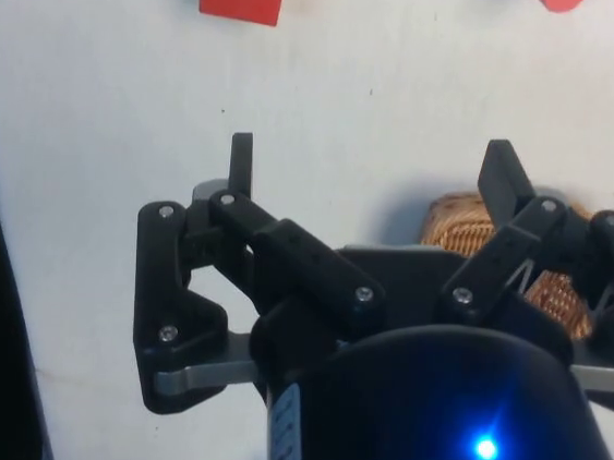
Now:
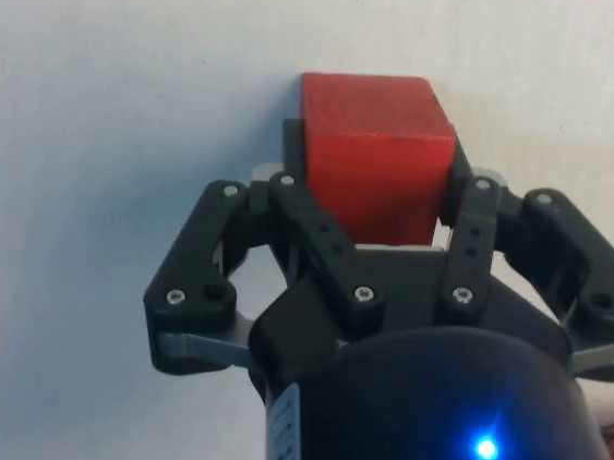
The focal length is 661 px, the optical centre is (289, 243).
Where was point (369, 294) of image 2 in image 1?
moved
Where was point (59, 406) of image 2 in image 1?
[57, 158]
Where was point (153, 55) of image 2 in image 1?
out of view
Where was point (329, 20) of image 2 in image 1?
out of view
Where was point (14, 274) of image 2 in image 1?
[32, 46]
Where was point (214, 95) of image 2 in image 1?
out of view
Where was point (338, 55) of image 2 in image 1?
out of view
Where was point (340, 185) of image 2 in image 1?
out of view
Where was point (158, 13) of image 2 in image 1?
out of view
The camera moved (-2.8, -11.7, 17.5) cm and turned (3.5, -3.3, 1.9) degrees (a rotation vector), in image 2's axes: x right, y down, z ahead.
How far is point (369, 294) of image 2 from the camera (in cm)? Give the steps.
Same point in image 1: it moved, so can't triangulate
Depth by eye ≈ 13.7 cm
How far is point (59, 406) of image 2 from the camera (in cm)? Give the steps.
Same point in image 1: (57, 158)
Lens distortion: small
With the camera's turn undone = (57, 158) rotated by (-3.5, 3.3, -1.9) degrees = (98, 207)
Shift in y = 207 - 406 = -199 px
Pixels from centre = 207 - 243 = -36 px
Depth = (focal length × move down - pixels from centre × move ahead) / shift = (661 × (-11.7) - (-36) × 17.5) / (-199) = (-7733.7 - (-630)) / (-199) = -7103.7 / (-199) = 35.7 cm
